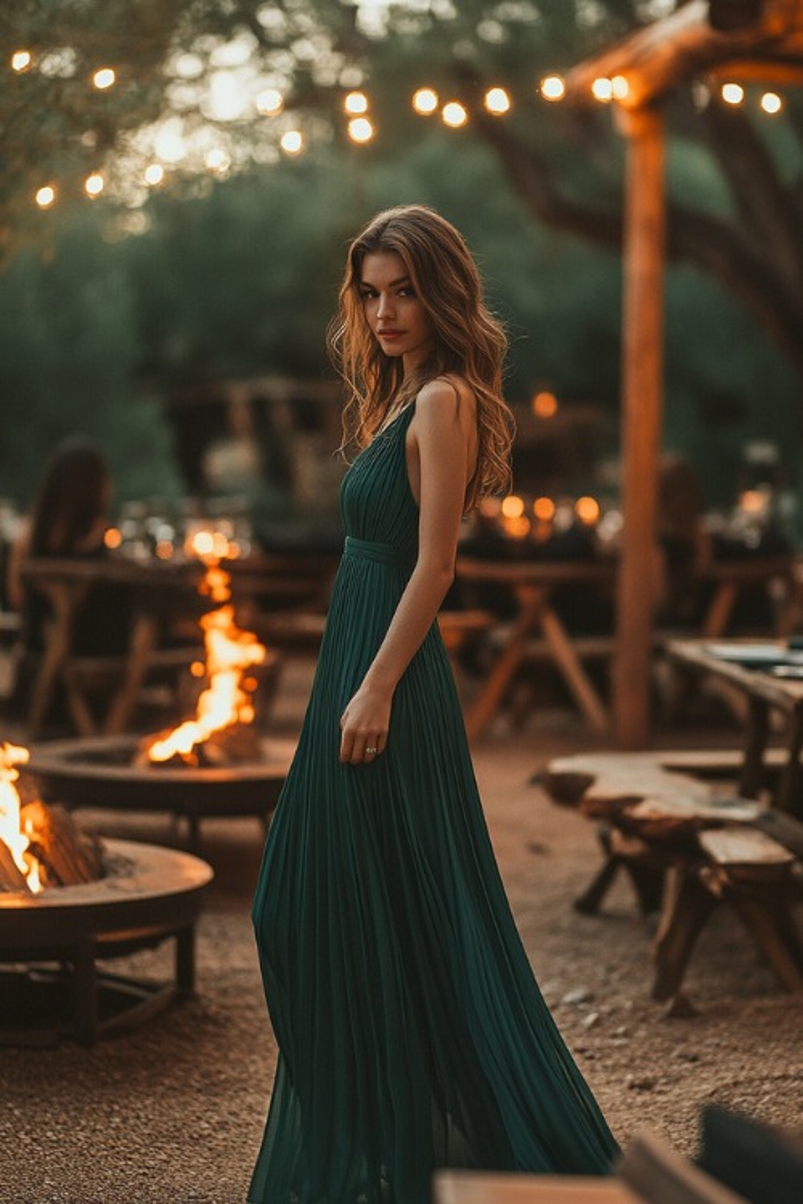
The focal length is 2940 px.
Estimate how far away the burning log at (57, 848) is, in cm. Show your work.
Opposite edges: (33, 800), (88, 883)
Physical size ≈ 25.2 cm
Apparent size = √((88 − 33)² + (883 − 800)²) = 100 px
Depth = focal length × physical size ÷ apparent size = 2940 × 25.2 ÷ 100 = 740.9 cm
